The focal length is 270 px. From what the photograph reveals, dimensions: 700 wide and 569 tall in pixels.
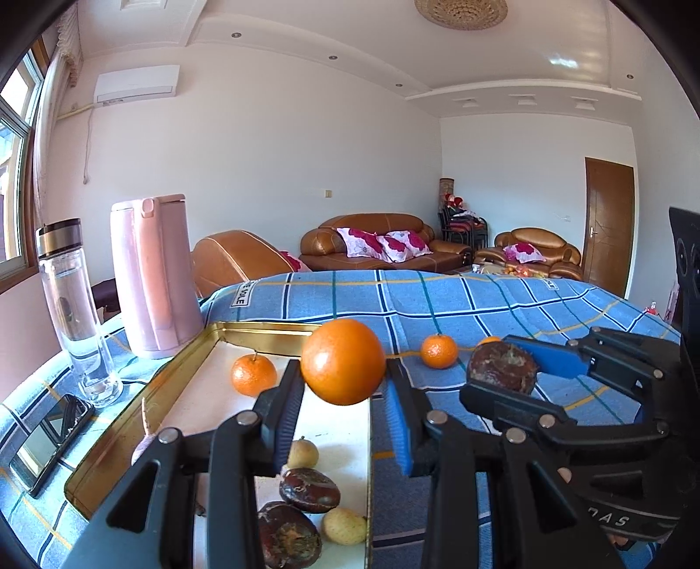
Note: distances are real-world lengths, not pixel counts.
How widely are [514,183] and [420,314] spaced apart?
14.010 feet

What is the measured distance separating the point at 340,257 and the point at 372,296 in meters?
2.053

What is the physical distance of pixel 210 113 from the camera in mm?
1784

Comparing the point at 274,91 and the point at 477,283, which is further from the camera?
the point at 274,91

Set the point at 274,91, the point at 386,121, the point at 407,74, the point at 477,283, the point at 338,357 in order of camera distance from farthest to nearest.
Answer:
the point at 386,121 > the point at 407,74 > the point at 274,91 > the point at 477,283 > the point at 338,357

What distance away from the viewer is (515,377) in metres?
0.106

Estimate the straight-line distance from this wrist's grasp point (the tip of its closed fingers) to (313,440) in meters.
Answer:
0.113

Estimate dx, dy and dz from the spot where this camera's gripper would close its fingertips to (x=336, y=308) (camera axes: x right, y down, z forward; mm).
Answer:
(-8, -20, 274)

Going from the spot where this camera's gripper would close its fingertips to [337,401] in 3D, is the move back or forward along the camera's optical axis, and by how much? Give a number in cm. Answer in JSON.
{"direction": "back", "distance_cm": 3.1}

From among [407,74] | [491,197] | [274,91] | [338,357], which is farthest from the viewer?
[491,197]

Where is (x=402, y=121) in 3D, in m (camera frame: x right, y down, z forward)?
(0.912, -2.669, 3.313)

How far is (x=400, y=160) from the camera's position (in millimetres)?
3465

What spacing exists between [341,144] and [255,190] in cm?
123.9

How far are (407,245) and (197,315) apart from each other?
2.752 m

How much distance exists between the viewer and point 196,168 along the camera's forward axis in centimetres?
190.7

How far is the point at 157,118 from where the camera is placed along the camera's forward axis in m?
1.484

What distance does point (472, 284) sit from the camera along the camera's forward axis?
44.2cm

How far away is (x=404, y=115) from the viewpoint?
330.3cm

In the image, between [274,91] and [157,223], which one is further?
[274,91]

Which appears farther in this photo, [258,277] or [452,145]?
[452,145]

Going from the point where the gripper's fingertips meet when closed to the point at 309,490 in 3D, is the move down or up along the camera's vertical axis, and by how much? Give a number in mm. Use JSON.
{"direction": "down", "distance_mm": 76}

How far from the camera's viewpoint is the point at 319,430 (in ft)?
0.697

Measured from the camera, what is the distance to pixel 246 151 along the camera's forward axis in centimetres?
215.2

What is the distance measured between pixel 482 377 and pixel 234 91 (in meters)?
2.879

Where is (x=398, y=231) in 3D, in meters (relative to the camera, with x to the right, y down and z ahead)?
(0.675, -0.805, 3.075)

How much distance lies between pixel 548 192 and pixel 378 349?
446.6cm

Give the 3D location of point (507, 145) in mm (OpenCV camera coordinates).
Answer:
(2648, -2457, 3160)
